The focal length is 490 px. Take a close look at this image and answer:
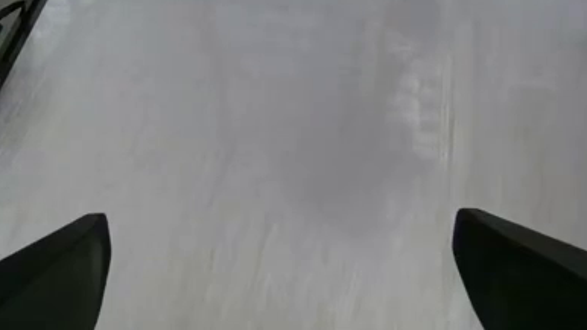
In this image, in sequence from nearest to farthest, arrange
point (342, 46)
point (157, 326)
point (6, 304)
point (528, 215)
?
1. point (6, 304)
2. point (157, 326)
3. point (528, 215)
4. point (342, 46)

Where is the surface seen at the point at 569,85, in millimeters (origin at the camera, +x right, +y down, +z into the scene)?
(201, -58, 383)

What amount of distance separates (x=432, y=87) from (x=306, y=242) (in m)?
0.154

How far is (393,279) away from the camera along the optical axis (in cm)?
31.9

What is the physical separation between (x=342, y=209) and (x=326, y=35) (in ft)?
0.480

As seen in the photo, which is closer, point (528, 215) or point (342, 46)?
point (528, 215)

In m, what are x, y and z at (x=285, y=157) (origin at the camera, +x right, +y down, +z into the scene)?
(-0.007, -0.006, 0.352)

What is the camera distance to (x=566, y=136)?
36.6 cm

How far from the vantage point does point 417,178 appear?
13.70 inches

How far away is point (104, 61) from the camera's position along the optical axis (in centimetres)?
38.2

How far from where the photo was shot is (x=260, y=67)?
1.259 ft

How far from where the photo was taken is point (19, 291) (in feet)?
0.215

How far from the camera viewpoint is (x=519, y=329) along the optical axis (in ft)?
0.302

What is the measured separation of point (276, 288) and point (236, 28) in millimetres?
211

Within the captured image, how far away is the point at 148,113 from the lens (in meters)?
0.364

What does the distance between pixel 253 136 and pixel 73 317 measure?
28.0 centimetres

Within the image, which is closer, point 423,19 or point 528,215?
point 528,215

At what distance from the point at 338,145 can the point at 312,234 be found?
0.069m

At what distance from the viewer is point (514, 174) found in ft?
1.155

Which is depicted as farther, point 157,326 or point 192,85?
point 192,85

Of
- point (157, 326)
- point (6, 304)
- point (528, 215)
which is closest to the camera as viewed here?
point (6, 304)

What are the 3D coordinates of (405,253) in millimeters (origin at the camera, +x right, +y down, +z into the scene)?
(71, 56, 327)

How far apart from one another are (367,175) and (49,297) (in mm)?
288
